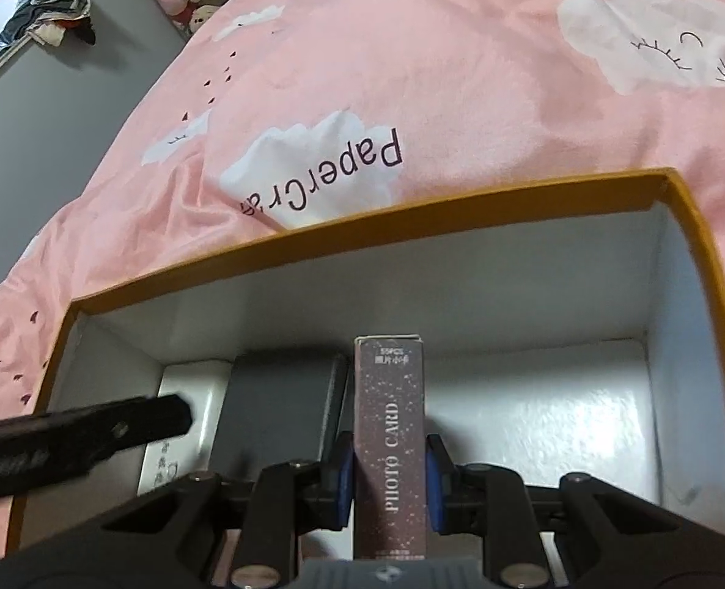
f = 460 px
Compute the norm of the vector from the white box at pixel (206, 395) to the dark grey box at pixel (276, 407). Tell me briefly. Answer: About 59 millimeters, straight-line.
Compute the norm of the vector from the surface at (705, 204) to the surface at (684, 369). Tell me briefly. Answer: About 129 millimeters, straight-line.
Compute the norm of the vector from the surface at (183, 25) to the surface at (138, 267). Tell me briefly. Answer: About 1757 millimeters, straight-line.
